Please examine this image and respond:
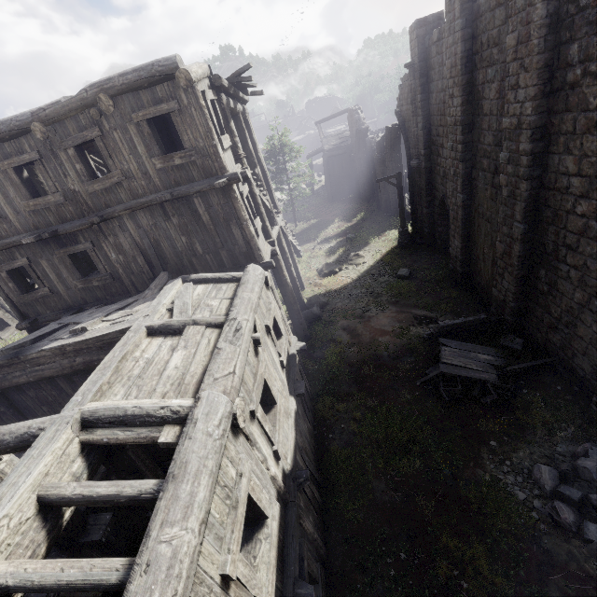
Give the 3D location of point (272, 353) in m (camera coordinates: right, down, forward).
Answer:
(-0.61, 1.29, 7.05)

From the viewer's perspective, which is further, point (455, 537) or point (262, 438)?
point (455, 537)

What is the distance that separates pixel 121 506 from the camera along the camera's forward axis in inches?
347

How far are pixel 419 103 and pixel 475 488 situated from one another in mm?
17315

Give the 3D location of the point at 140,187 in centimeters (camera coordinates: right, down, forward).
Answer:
(-473, -333, 892)

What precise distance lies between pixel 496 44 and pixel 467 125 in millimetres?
2722

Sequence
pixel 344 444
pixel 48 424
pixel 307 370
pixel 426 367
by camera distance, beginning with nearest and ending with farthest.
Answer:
pixel 48 424
pixel 344 444
pixel 426 367
pixel 307 370

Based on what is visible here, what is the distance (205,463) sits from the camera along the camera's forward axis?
132 inches

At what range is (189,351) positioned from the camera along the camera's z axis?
5.51 metres

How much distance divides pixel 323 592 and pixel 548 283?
10144 millimetres

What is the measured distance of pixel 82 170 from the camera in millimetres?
8719

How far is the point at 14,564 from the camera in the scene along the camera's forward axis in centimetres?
297

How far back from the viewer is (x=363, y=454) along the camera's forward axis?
830 centimetres

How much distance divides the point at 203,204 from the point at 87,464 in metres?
7.12

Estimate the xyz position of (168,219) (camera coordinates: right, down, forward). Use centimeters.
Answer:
(-407, -246, 933)

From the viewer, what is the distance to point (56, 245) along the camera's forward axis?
32.3ft

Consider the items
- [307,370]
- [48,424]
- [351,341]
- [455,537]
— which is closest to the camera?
[48,424]

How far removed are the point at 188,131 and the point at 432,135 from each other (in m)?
13.4

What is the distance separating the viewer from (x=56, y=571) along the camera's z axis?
2.90 meters

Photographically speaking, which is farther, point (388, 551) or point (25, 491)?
point (388, 551)

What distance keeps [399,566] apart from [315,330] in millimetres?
8761

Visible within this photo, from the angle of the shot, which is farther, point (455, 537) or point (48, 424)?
point (455, 537)

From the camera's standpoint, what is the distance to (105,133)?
829 centimetres
